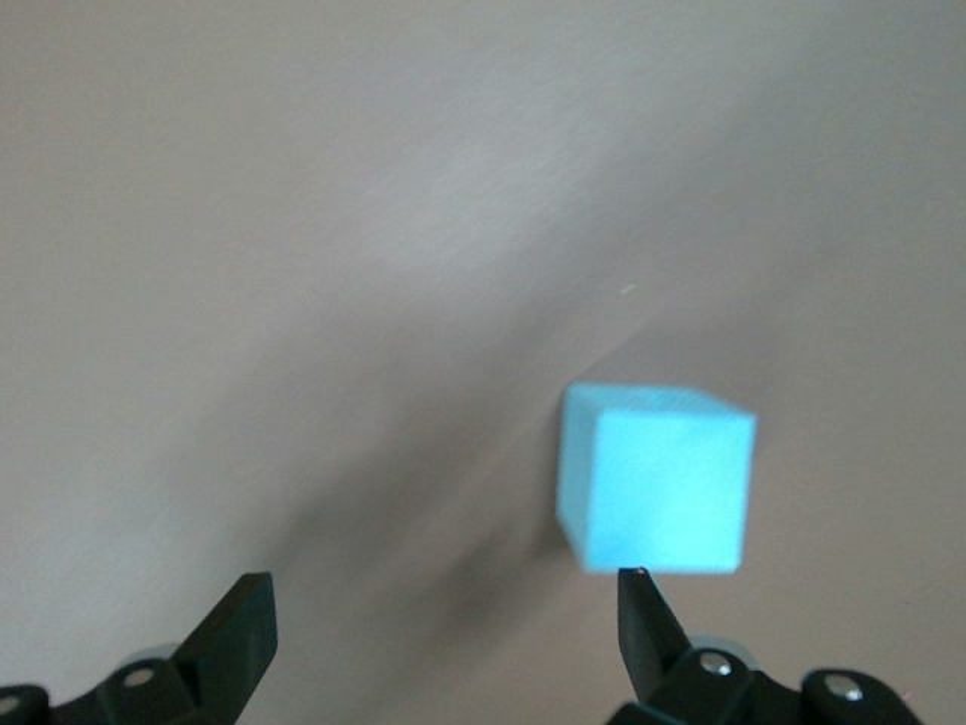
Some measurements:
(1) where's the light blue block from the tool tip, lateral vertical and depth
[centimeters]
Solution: Right by 7.4 cm, then up by 1.9 cm, then forward by 5.3 cm
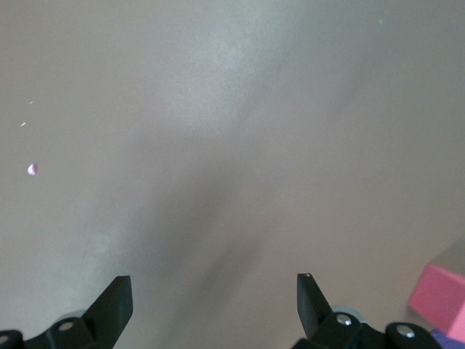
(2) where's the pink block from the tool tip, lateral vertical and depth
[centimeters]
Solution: Right by 25.6 cm, then down by 10.3 cm, then forward by 15.6 cm
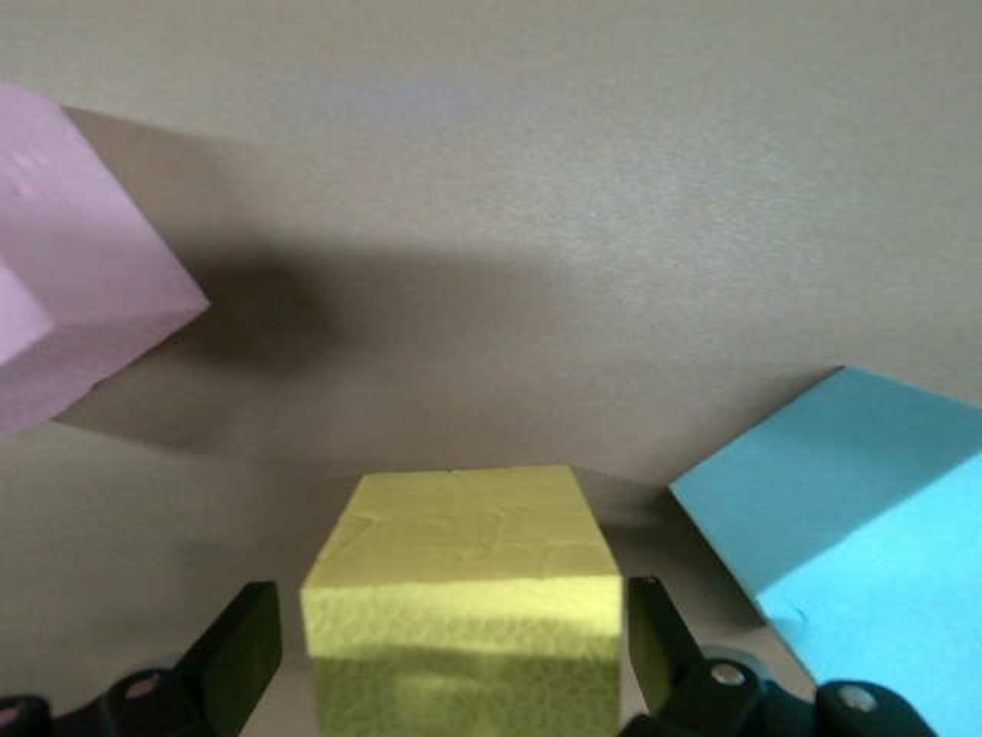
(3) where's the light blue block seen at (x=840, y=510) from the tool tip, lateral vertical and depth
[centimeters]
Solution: Right by 8.1 cm, then up by 3.6 cm, then back by 4.0 cm
